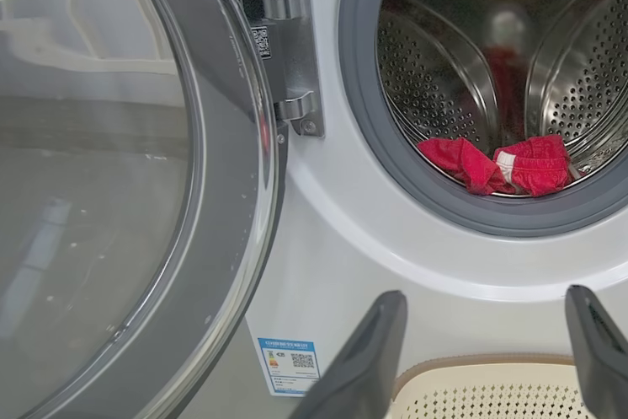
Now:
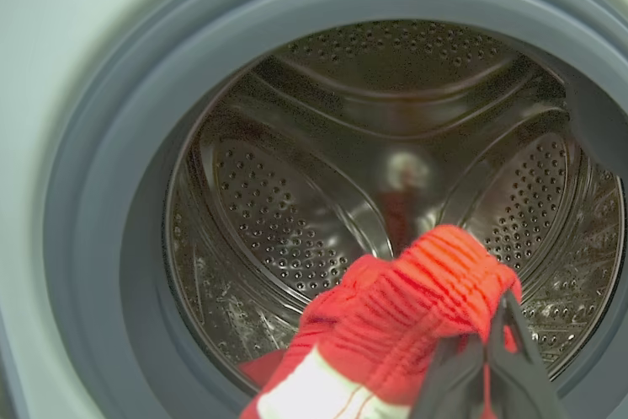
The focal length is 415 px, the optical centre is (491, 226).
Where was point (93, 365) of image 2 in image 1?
[360, 87]
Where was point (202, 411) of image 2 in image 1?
[401, 141]
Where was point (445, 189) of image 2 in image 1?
[537, 40]
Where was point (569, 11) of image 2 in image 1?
out of view
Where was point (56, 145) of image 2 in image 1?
out of view
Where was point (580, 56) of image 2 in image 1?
out of view
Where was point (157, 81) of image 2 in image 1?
out of view
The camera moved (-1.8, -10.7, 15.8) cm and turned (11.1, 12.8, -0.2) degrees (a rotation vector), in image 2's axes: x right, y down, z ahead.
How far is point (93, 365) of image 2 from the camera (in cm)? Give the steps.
Same point in image 1: (360, 87)
Lens distortion: too large to triangulate
Depth ≈ 16.3 cm
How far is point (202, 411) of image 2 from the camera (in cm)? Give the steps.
Same point in image 1: (401, 141)
Lens distortion: small
Corrected for the turn = (401, 141) rotated by (-11.1, -12.8, 0.2) degrees = (300, 219)
Parallax in y = 219 - 411 = -192 px
Pixels from centre = 219 - 226 = -7 px
Depth = (focal length · move down - pixels from centre · move ahead) / parallax = (415 · (-10.7) - (-7) · 15.8) / (-192) = (-4440.5 - (-110.6)) / (-192) = -4329.9 / (-192) = 22.6 cm
